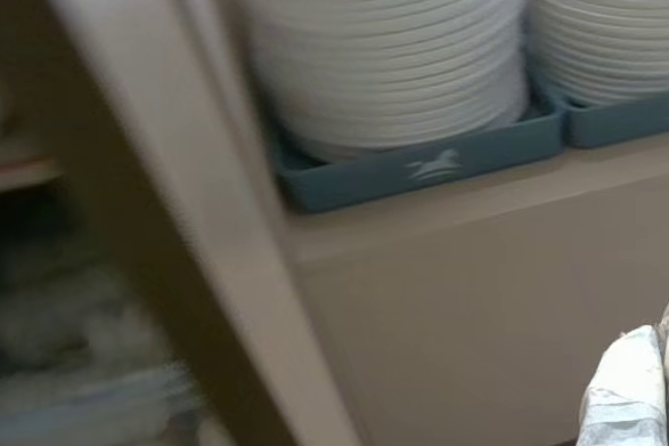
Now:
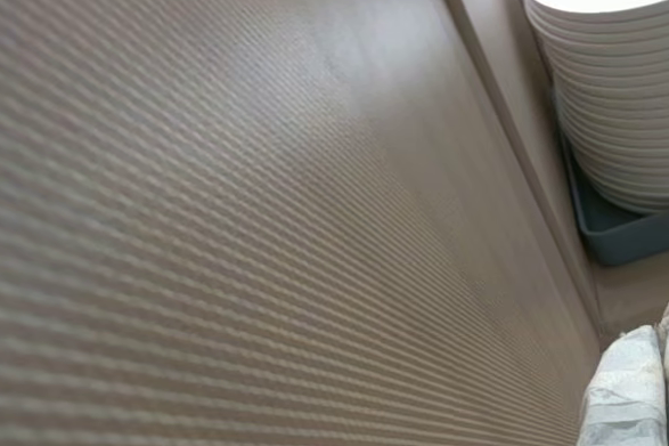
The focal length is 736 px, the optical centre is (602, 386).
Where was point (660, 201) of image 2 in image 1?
[359, 150]
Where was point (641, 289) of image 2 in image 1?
[337, 234]
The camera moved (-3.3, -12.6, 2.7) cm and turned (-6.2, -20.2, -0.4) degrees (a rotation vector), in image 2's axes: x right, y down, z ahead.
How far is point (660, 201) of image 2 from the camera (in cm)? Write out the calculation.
Match in image 1: (359, 150)
Lens distortion: small
Corrected for the turn = (359, 150) rotated by (6.2, 20.2, 0.4) degrees = (625, 72)
Disparity in y = 72 − 201 = -129 px
Pixels from centre = 72 − 386 = -314 px
Depth = (focal length × move down − pixels from centre × move ahead) / disparity = (736 × (-12.6) − (-314) × 2.7) / (-129) = (-9273.6 − (-847.8)) / (-129) = -8425.8 / (-129) = 65.3 cm
